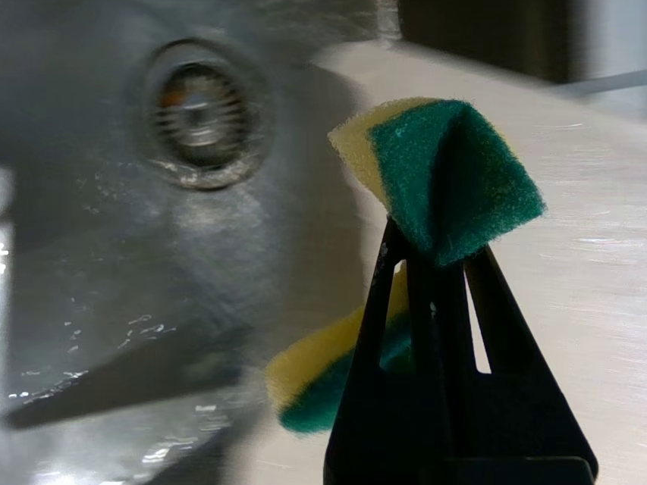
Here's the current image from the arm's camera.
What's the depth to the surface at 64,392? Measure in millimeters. Roughly 394 mm.
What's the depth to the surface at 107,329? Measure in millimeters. Roughly 405 mm.
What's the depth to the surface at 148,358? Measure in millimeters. Roughly 415 mm.
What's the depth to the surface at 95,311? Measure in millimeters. Roughly 401 mm.
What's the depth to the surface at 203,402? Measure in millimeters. Roughly 425 mm.
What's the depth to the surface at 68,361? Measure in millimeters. Roughly 395 mm.
